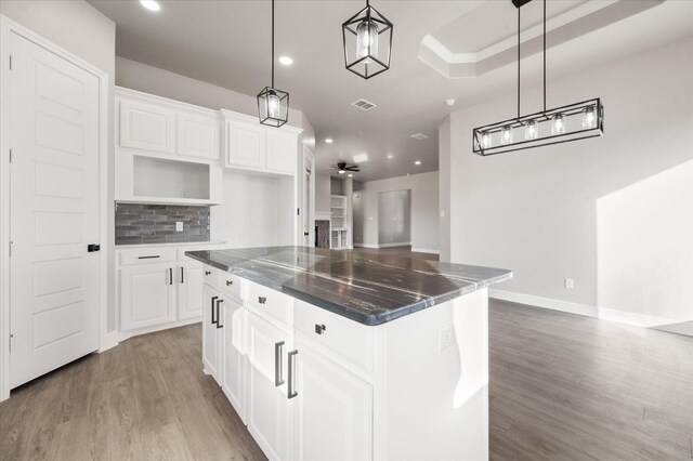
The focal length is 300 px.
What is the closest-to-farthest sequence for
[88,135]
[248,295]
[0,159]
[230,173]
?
[248,295] → [0,159] → [88,135] → [230,173]

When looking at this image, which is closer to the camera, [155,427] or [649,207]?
[155,427]

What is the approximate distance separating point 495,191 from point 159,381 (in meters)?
4.60

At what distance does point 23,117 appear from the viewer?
83.3 inches

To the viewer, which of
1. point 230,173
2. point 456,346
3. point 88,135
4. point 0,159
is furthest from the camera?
point 230,173

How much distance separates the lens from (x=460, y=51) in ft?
12.1

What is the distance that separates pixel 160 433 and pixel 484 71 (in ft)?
15.1

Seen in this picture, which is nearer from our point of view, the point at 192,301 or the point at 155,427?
the point at 155,427

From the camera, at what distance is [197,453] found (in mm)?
1510

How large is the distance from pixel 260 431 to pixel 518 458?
4.21 feet

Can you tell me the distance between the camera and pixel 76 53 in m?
2.49

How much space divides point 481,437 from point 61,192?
129 inches

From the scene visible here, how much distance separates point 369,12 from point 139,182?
3361 millimetres

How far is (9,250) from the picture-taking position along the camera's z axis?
2.04 metres

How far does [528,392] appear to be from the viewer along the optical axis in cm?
206

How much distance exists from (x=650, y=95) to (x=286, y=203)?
454 centimetres

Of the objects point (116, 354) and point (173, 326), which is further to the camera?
point (173, 326)

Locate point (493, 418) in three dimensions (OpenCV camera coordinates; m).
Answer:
(0.88, 1.12, 1.79)

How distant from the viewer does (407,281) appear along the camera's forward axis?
128 centimetres

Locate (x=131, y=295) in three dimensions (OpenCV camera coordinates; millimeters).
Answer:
(-2135, 651, 2975)

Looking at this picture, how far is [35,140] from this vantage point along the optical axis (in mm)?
2188

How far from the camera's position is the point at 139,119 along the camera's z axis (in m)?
3.11

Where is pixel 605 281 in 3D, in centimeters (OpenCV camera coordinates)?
(311, 62, 359)
